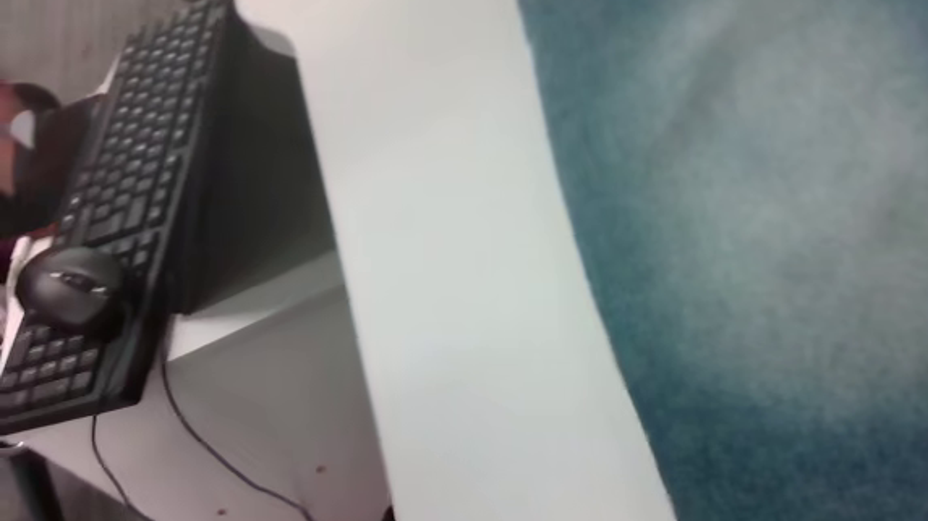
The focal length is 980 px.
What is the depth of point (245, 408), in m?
0.739
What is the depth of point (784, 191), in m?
0.259
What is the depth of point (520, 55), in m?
0.356
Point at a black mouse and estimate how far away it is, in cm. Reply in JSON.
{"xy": [73, 287], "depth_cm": 67.5}
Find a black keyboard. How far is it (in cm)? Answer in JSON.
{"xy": [127, 191], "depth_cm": 71.5}
